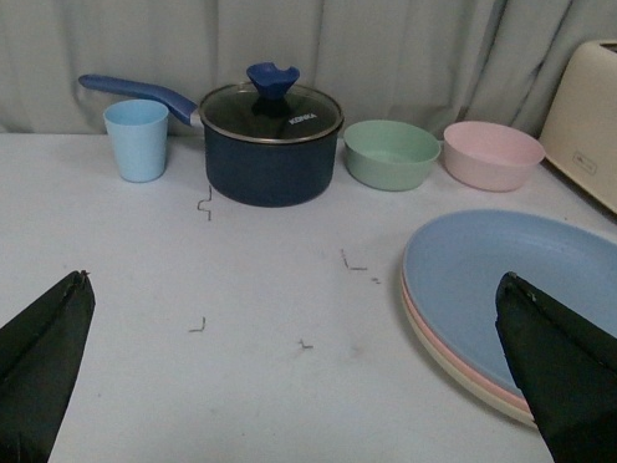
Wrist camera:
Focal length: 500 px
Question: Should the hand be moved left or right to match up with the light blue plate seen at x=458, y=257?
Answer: My answer: right.

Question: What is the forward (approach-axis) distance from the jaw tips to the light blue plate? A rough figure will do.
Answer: About 29cm.

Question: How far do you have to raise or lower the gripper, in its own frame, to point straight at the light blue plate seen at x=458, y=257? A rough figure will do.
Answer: It's 24cm down in the gripper's frame.

